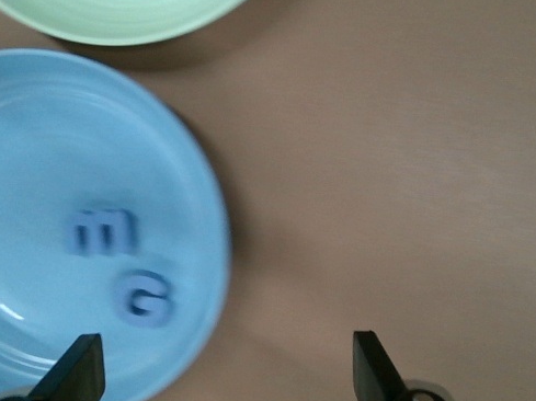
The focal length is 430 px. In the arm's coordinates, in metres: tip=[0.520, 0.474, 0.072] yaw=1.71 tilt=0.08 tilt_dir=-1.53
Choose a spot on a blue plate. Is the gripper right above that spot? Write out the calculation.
Blue plate: at (65, 217)
Spot straight below the gripper: (247, 274)
Offset right in the image ≈ -0.103 m
Offset up in the image ≈ 0.033 m
Image right, in the arm's axes = (cos(yaw), sin(yaw)) = (cos(1.71), sin(1.71)) = (-0.139, 0.990)
Image up, in the arm's axes = (-sin(yaw), cos(yaw)) = (-0.990, -0.139)
Move = offset right · image right + offset up · image up = -0.103 · (-0.139, 0.990) + 0.033 · (-0.990, -0.139) = (-0.018, -0.107) m
Goal = tip + move = (0.520, 0.474) + (-0.018, -0.107) = (0.502, 0.367) m
Length of the move = √((-0.018)² + (-0.107)²) = 0.109 m
Lined up (within 0.02 m)? 0.109 ≥ 0.02, so no
